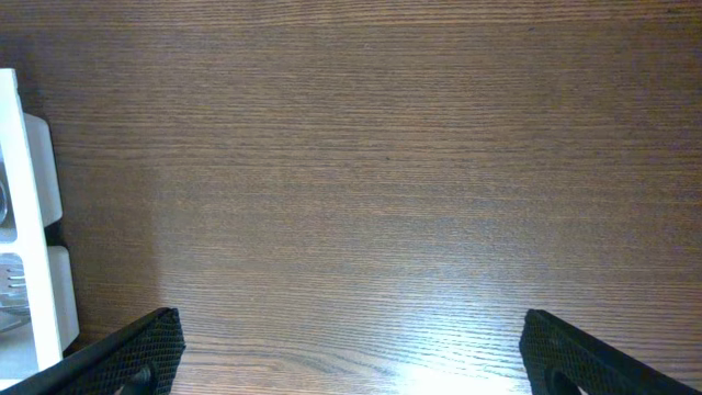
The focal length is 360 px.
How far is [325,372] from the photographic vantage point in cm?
29.5

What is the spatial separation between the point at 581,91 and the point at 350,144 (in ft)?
0.562

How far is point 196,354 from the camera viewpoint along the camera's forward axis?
0.984 ft

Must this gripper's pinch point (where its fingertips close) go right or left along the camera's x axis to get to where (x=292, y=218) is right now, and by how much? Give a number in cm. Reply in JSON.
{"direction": "left", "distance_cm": 4.3}

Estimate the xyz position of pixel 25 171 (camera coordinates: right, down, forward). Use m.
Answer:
(-0.212, -0.016, 0.232)

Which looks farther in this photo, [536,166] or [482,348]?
[482,348]

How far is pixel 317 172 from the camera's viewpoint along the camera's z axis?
10.77 inches

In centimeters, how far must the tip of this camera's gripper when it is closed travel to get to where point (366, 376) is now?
22.9

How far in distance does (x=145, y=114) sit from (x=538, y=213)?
12.27 inches

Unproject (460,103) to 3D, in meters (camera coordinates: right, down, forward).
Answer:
(0.082, -0.068, 0.261)

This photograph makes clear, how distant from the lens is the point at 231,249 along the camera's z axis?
28.6cm

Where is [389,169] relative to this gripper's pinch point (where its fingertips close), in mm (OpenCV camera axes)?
(32, -55, 175)

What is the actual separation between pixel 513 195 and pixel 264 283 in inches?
8.10

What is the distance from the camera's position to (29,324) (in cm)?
29.7

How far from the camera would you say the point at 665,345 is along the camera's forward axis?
27.4 centimetres

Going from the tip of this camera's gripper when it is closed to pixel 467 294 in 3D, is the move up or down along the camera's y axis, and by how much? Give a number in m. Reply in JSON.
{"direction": "down", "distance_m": 0.042}

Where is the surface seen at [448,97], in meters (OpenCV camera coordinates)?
(0.074, -0.073, 0.261)

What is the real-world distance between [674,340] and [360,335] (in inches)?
9.55

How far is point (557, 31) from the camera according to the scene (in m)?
0.250

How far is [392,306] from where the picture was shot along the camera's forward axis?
0.284 m

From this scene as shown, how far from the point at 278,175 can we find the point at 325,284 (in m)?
0.095

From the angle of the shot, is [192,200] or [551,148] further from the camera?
[192,200]

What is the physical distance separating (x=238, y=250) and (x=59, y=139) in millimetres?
169

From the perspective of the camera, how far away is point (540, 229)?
0.882 ft
